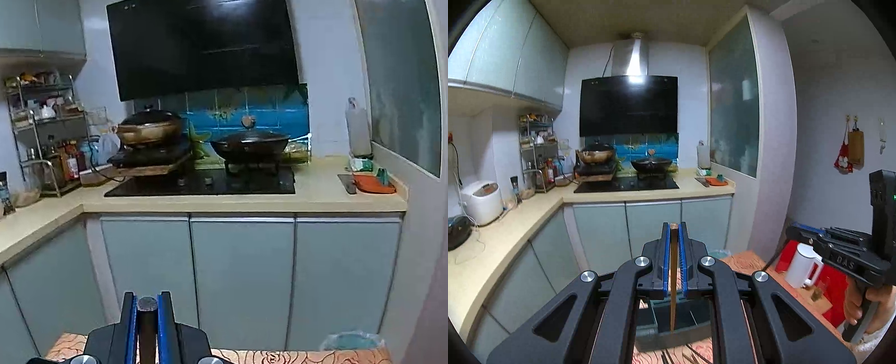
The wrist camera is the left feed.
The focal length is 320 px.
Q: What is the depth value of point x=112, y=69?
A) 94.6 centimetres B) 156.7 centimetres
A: B
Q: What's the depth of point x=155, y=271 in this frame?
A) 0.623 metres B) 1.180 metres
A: B
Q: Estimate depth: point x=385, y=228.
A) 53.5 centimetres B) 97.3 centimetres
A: B
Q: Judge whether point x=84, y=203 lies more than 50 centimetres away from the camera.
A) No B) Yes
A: B
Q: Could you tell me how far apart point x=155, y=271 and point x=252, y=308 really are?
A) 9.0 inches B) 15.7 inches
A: B
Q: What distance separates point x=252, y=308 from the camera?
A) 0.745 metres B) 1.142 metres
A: B
